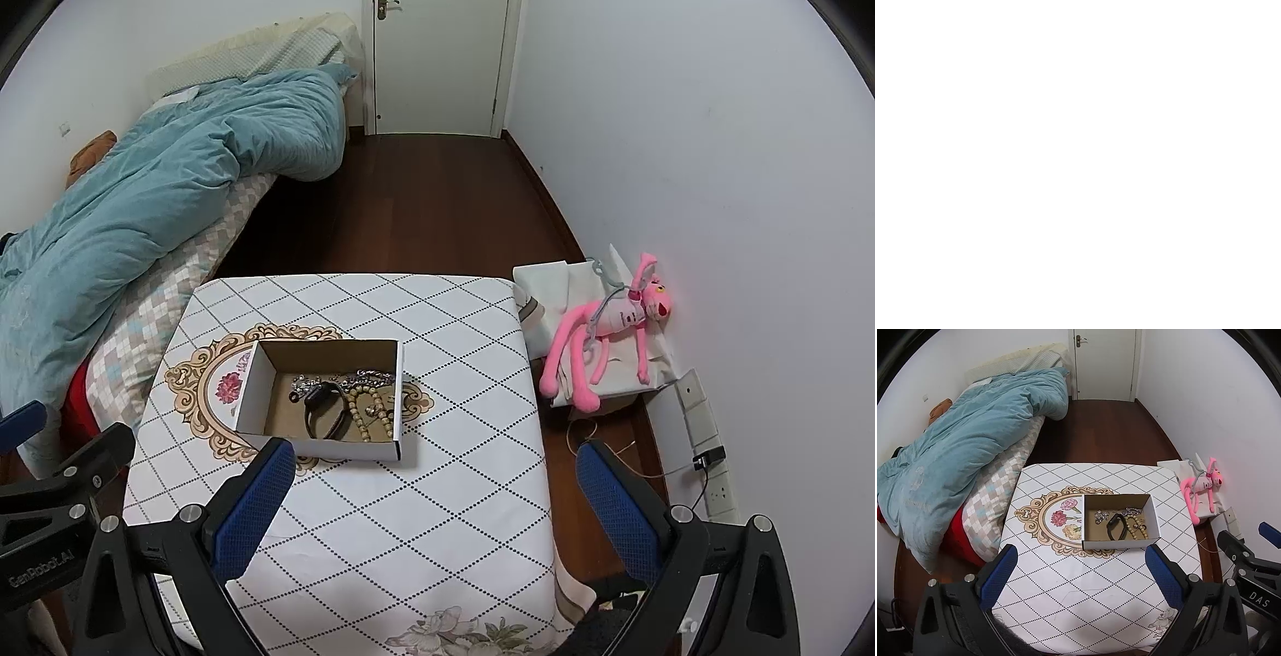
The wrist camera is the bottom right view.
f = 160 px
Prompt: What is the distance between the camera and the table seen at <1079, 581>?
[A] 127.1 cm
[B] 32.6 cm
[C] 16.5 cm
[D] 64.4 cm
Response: B

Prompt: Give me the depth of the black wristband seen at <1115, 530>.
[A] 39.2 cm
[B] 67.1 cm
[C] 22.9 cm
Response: A

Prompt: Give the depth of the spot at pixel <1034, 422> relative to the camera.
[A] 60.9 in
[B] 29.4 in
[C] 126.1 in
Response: B

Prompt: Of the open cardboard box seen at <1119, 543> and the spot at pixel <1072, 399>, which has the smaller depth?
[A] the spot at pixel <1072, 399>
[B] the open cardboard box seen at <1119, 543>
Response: B

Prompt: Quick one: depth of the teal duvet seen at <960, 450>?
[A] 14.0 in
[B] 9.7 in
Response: A

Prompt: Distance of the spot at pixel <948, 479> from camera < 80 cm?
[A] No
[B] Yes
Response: B

